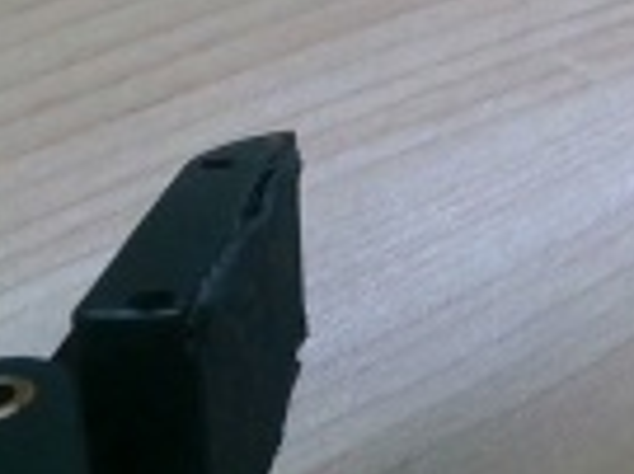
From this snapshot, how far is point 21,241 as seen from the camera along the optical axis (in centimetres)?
14.4

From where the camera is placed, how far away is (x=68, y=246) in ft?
0.47

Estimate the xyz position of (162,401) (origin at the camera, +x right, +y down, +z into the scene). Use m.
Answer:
(-0.010, 0.011, 0.073)

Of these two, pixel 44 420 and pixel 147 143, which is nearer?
pixel 44 420

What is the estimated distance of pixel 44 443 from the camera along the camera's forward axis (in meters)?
0.07

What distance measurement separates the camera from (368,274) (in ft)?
0.46

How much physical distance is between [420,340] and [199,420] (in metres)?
0.07

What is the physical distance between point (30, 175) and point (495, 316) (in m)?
0.07

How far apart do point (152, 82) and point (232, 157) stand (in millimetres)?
67

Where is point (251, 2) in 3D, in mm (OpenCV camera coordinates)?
(-10, -38, 166)

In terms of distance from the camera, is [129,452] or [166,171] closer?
[129,452]

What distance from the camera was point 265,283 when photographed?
87 mm

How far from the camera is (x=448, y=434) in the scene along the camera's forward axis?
129mm

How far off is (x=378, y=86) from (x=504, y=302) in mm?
41

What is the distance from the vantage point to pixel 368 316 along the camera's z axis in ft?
0.45

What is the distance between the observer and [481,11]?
0.17 metres

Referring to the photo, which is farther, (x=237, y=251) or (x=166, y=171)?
(x=166, y=171)

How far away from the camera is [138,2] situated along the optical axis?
0.17 metres

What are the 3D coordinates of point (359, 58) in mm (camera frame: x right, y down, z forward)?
(7, -28, 160)

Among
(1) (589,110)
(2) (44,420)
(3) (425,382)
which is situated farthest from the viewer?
(1) (589,110)

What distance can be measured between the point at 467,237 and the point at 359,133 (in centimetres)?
2.3

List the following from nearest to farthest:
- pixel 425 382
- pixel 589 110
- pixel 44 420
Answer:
pixel 44 420, pixel 425 382, pixel 589 110

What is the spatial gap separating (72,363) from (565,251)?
0.09m
